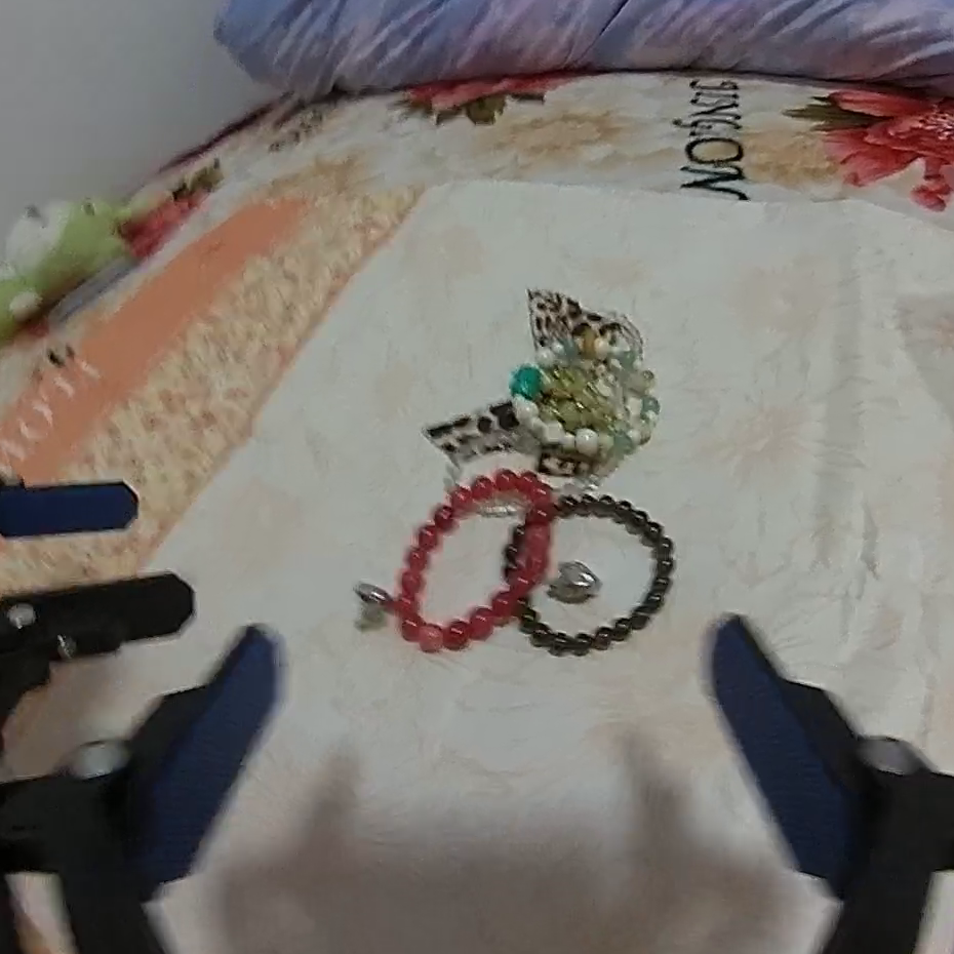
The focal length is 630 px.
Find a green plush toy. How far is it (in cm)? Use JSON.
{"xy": [62, 245], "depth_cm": 49.2}
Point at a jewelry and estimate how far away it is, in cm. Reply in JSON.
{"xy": [529, 560], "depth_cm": 22.4}
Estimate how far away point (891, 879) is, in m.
0.044
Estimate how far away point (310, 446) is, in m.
0.299
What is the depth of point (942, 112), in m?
0.365
